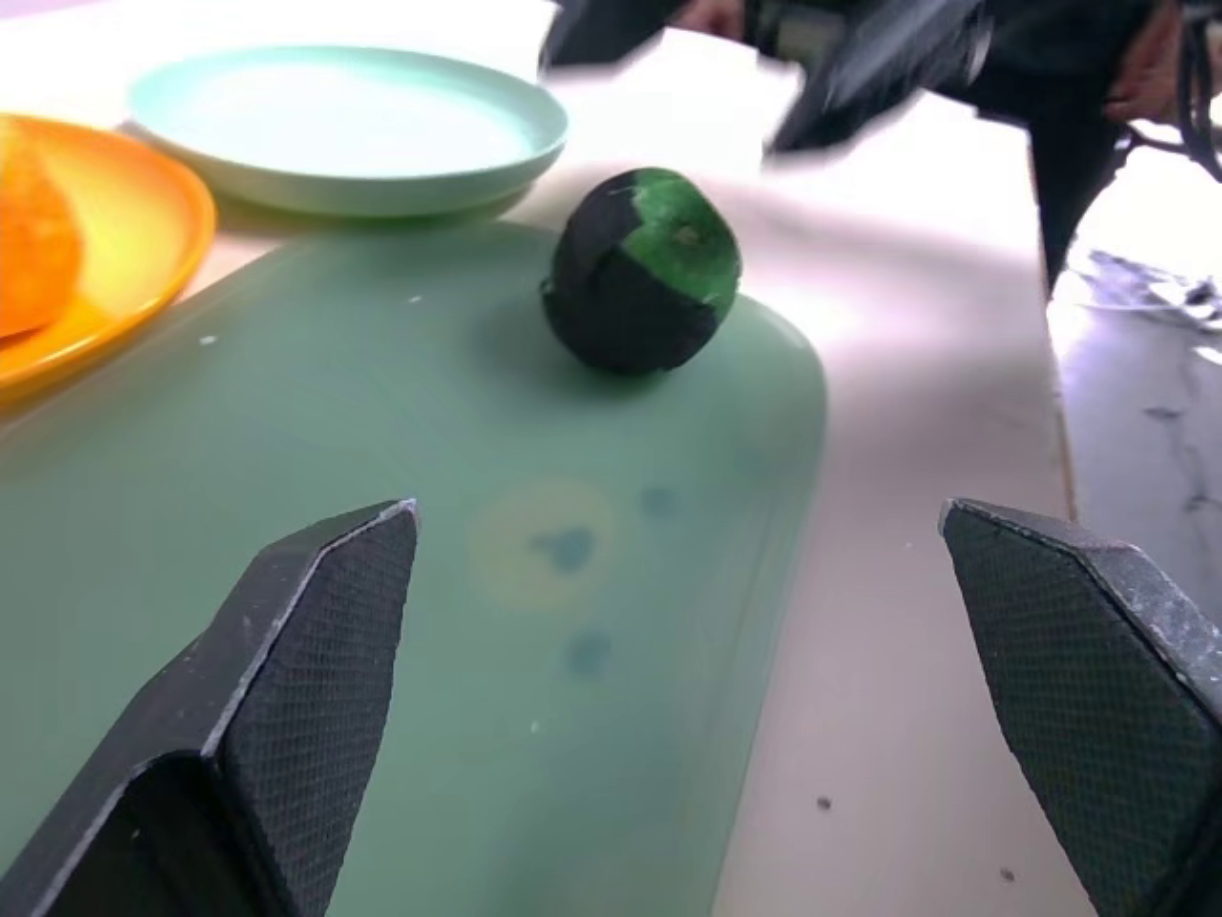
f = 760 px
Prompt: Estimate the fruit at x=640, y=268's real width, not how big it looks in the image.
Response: Around 2.4 inches, I'd say.

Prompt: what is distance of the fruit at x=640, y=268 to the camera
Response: 8.4 inches or so.

